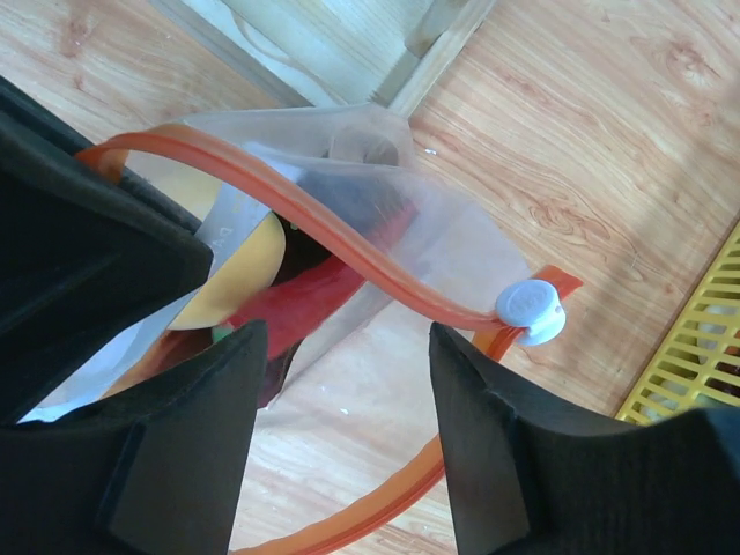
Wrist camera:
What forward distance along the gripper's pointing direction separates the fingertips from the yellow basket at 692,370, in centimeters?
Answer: 9.7 centimeters
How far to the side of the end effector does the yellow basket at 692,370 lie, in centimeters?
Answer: right 27.6 centimeters
